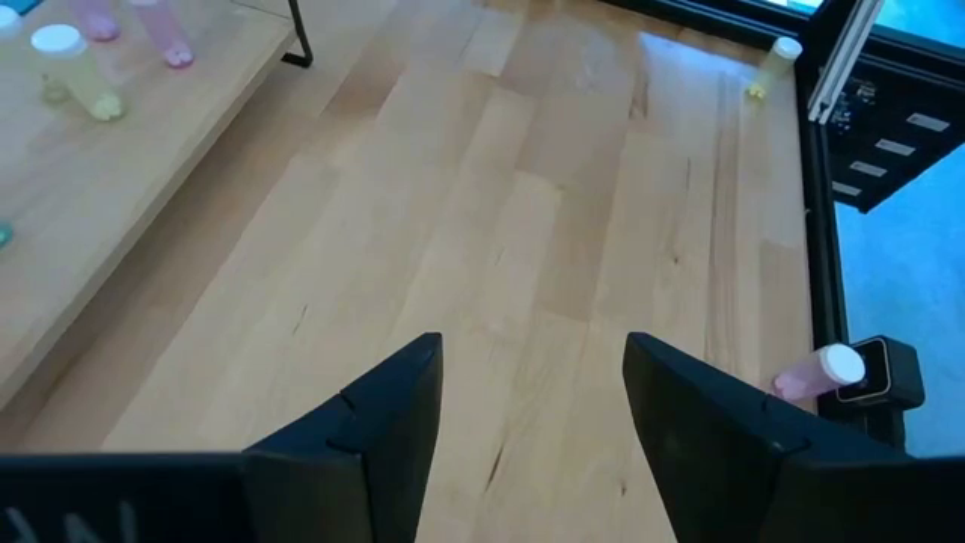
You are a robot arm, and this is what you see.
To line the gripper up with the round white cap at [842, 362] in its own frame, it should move 23 centimeters right and 11 centimeters down.
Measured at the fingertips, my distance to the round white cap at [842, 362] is 32 centimeters.
